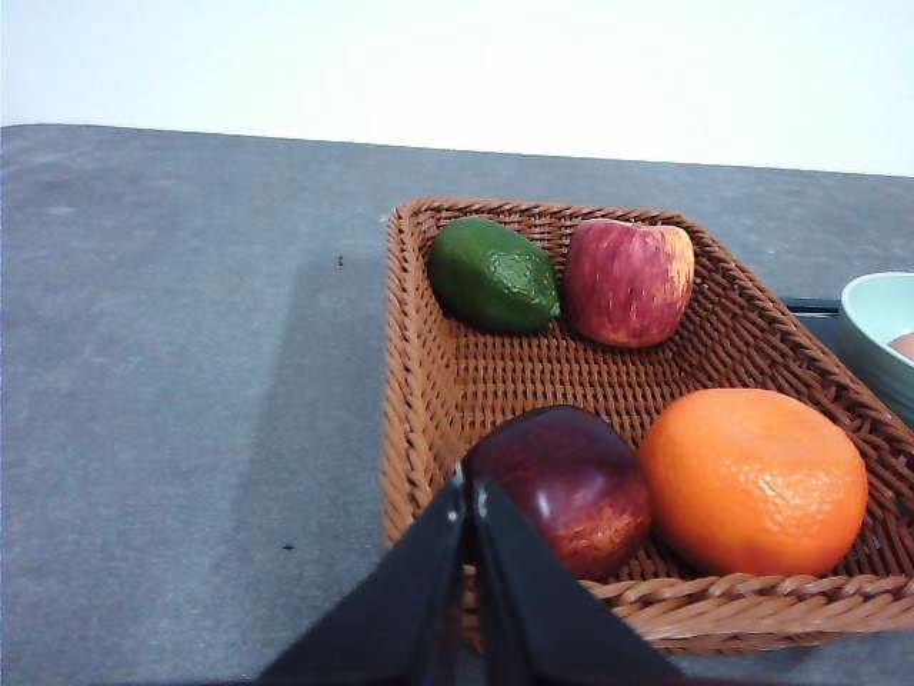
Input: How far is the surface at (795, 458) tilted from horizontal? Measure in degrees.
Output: 13
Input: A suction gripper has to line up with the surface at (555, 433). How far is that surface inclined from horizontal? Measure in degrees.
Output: 3
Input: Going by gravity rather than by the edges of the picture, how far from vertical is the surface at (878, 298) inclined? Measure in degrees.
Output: 27
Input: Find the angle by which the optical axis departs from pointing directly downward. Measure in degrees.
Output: 57
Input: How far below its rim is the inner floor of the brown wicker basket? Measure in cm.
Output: 5.6
